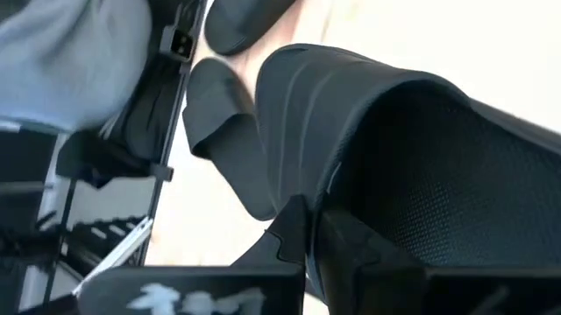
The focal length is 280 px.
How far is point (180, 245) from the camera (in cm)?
48.5
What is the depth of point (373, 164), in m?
0.151
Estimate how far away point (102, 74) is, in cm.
59.5
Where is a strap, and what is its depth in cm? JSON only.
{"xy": [219, 118], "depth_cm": 39.0}
